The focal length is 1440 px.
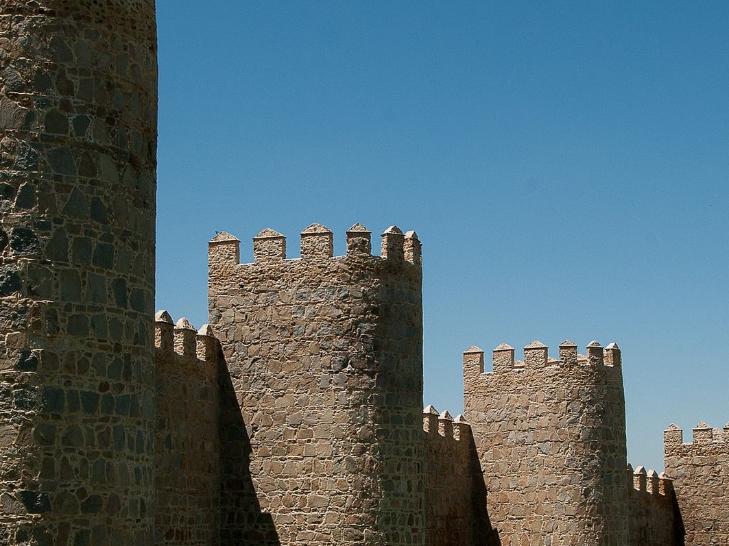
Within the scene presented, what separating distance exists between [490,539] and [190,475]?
36.8ft

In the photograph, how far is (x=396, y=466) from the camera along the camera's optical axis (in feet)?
84.1

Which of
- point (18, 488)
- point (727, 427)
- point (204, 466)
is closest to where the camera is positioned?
point (18, 488)

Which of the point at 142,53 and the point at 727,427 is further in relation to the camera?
the point at 727,427

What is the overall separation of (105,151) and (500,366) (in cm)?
2021

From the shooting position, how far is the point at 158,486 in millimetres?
23622

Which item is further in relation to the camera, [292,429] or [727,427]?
[727,427]

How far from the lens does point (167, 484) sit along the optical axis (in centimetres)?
2403

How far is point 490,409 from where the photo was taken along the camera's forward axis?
34626mm

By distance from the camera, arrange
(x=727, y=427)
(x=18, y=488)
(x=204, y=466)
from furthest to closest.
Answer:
(x=727, y=427), (x=204, y=466), (x=18, y=488)

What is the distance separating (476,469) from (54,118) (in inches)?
830

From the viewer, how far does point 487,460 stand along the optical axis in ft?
113

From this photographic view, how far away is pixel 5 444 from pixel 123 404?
155cm

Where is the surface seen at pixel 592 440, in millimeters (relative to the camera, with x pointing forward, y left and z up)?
(33663, -5298, -3904)

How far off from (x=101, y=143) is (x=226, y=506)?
38.3ft

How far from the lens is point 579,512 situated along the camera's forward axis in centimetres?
3338

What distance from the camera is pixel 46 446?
14.7m

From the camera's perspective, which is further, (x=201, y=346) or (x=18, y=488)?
(x=201, y=346)

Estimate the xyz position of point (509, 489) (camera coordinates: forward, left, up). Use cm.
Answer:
(3399, -342, -510)

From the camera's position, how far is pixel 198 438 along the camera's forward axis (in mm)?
25379

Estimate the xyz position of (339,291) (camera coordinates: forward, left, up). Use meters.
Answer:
(25.80, 0.45, -0.33)

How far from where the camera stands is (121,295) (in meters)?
15.7

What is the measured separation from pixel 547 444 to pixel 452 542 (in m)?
3.21
